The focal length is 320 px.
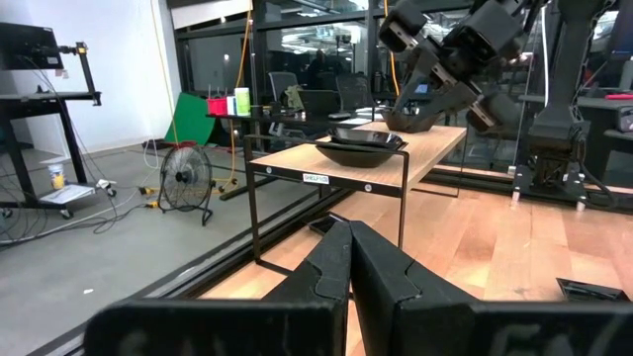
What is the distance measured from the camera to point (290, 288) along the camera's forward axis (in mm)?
62

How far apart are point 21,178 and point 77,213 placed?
543mm

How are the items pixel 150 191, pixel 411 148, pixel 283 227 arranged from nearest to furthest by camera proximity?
1. pixel 411 148
2. pixel 283 227
3. pixel 150 191

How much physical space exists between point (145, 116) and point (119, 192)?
1601mm

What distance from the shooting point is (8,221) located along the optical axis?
2801mm

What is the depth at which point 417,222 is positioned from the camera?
56.8 cm

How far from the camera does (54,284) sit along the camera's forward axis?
193.2 cm

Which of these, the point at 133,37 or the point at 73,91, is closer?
the point at 73,91

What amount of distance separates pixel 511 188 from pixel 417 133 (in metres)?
0.280

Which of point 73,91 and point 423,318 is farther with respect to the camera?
point 73,91

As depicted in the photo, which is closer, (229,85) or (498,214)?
(498,214)

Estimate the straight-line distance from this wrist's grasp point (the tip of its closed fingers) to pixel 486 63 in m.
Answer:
0.338

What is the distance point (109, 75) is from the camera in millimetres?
4087

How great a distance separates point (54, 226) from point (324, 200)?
10.098 ft

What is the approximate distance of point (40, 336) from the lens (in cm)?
153.7

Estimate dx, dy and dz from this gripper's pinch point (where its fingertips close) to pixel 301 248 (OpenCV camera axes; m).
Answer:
(-0.037, 0.083, 0.371)

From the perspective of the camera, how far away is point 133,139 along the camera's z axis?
453.6 centimetres

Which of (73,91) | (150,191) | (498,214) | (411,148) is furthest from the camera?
(150,191)

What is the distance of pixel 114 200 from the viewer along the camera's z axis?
10.642ft

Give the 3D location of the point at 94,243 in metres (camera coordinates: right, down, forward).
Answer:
(-1.710, 0.479, 2.407)

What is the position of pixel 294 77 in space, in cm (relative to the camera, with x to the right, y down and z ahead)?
(-26.5, -108.9, 337.3)

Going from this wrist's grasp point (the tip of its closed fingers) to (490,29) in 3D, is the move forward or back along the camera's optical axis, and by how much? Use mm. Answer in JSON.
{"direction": "forward", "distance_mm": 217}

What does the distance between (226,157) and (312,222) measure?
4.477 meters

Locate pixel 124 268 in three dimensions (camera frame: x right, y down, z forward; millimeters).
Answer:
(-1282, 576, 2082)

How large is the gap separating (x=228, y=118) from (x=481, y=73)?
2.724 meters

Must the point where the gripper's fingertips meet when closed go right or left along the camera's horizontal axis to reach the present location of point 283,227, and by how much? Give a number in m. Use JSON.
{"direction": "left", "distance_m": 0.068}

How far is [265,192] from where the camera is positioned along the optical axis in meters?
3.409
